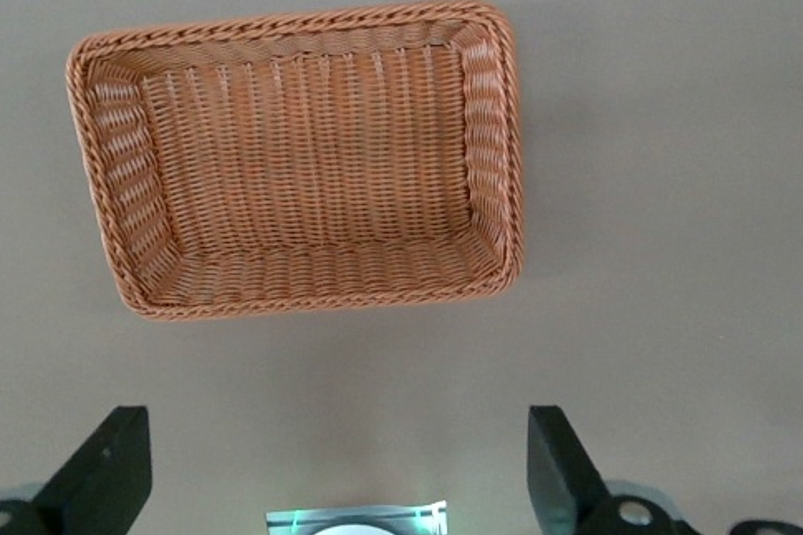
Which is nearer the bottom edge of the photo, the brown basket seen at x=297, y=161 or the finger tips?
the finger tips

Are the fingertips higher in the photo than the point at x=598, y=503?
yes

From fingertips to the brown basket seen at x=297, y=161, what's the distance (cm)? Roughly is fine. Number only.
41

